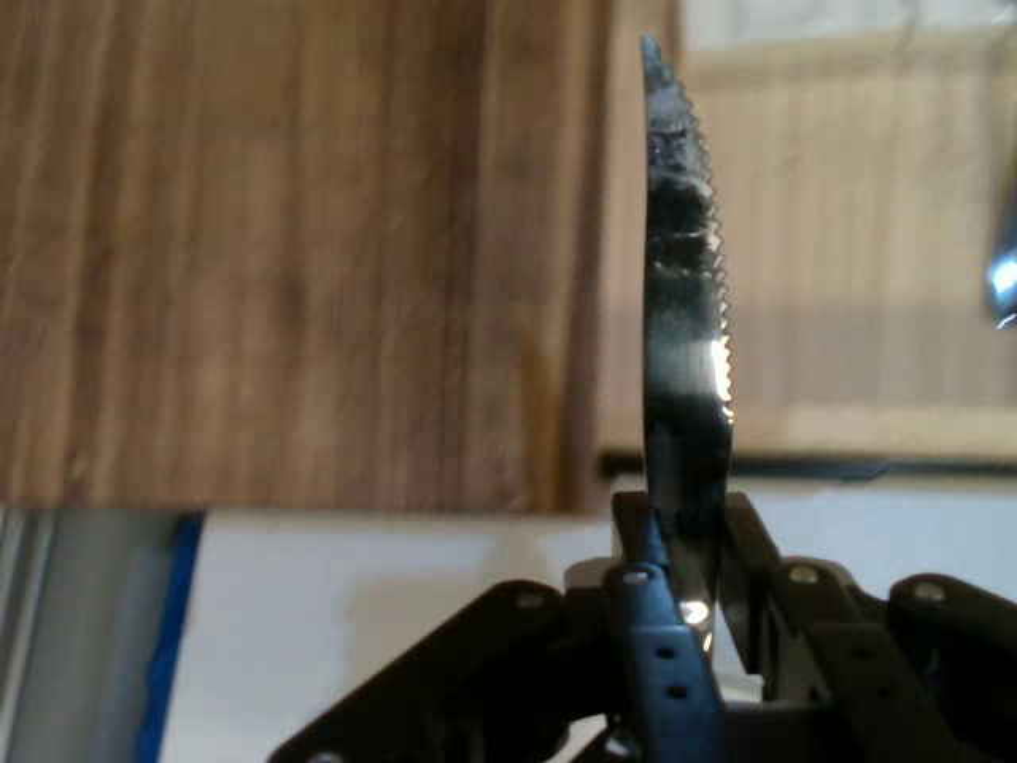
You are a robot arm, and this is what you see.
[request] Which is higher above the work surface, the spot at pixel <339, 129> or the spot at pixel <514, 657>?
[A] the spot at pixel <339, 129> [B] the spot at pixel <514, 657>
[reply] B
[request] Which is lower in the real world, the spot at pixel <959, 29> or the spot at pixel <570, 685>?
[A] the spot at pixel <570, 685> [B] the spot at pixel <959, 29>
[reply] B
